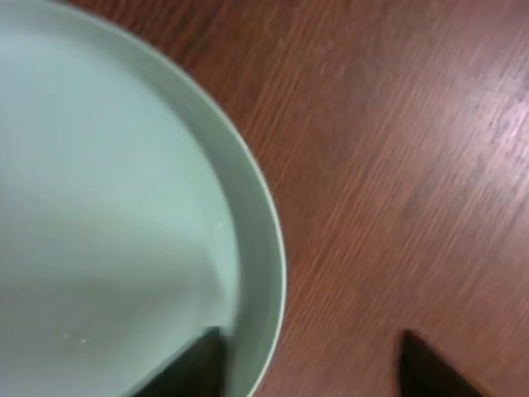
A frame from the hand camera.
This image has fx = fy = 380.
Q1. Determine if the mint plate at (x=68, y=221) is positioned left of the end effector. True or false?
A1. true

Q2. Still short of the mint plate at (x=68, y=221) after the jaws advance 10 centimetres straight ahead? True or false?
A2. false

